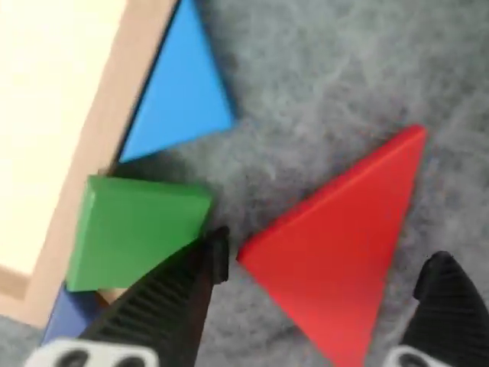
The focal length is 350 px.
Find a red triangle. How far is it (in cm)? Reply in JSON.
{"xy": [322, 260], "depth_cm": 11.6}
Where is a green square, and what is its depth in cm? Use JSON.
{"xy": [134, 222], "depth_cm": 10.1}
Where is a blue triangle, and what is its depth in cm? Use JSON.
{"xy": [184, 106], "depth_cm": 9.5}
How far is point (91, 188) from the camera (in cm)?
9.5
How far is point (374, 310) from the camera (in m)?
0.127
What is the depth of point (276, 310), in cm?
13.3
